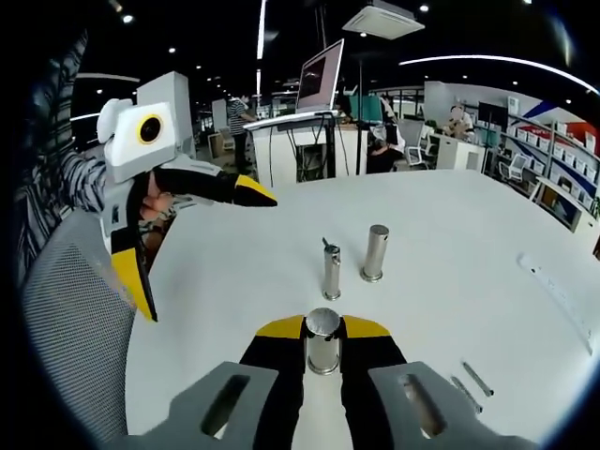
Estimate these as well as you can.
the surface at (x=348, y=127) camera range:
1.89m.
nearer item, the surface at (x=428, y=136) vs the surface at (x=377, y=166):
The surface at (x=377, y=166).
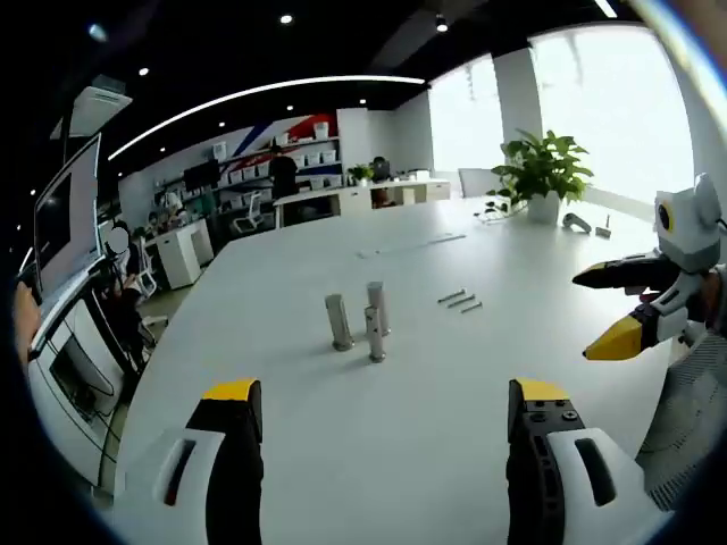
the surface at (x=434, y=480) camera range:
0.12m.
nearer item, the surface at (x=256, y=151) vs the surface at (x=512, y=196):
The surface at (x=512, y=196).
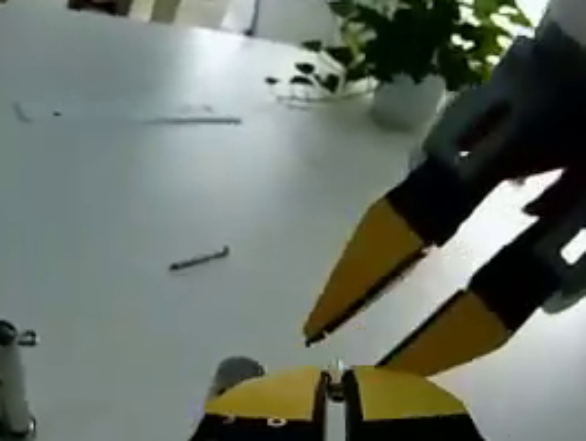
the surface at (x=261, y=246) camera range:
0.37m.
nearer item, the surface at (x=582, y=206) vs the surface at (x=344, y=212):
The surface at (x=582, y=206).
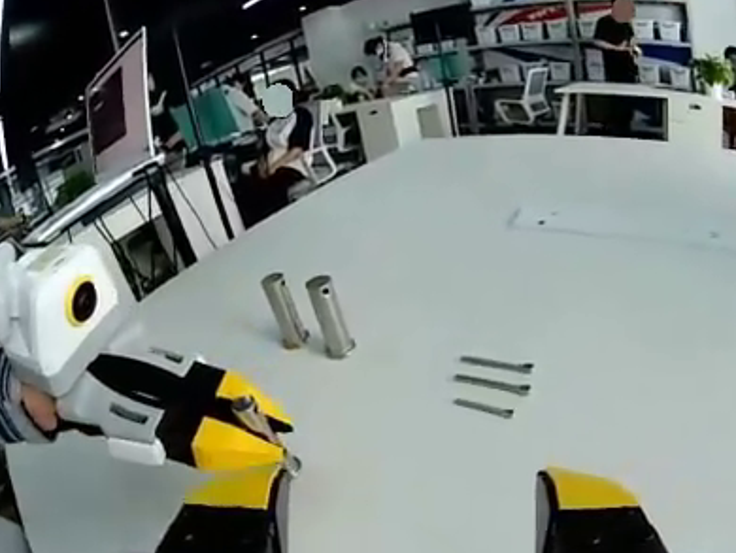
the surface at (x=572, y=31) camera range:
3.69m.
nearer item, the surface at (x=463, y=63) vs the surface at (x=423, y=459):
The surface at (x=423, y=459).
